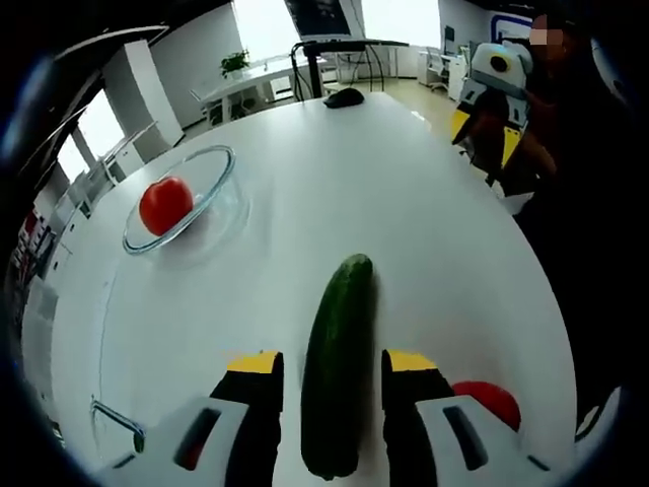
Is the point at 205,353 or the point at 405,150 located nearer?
the point at 205,353

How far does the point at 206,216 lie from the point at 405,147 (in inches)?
11.46

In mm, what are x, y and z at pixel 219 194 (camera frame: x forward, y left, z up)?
(269, 159, 76)

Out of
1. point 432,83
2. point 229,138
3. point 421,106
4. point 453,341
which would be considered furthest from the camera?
point 432,83

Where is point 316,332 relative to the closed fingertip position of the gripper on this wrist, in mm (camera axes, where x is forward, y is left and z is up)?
(1, 6, -1)

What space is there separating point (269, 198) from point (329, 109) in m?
0.306

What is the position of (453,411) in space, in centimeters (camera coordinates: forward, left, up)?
(4.8, -4.2, -5.6)

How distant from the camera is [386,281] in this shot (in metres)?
0.166

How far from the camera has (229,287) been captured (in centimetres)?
18.1

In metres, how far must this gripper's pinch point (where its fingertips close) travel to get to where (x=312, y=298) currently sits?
0.044

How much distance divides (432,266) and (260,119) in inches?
19.74

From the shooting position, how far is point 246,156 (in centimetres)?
32.1

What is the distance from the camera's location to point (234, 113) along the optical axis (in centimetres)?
164.5

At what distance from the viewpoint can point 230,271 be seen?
190 millimetres

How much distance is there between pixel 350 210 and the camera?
0.215 metres

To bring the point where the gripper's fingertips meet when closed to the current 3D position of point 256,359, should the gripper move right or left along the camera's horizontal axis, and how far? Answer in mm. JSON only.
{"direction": "left", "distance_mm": 35}

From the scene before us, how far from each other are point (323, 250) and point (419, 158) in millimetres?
187

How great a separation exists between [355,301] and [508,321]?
0.442 feet

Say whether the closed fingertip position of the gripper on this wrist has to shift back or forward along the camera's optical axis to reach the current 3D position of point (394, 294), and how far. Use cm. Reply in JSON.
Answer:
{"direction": "forward", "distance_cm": 3.4}

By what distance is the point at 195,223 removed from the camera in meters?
0.241

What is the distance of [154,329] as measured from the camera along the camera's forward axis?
0.525 feet

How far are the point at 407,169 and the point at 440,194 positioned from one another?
0.183ft

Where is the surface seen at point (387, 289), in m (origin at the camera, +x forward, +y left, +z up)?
(0.162, -0.044, -0.033)

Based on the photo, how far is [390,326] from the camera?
14.5cm

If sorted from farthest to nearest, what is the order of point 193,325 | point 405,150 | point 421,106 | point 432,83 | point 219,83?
point 432,83 > point 421,106 > point 219,83 > point 405,150 > point 193,325

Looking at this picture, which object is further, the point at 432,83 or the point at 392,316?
the point at 432,83

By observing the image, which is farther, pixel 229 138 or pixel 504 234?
pixel 229 138
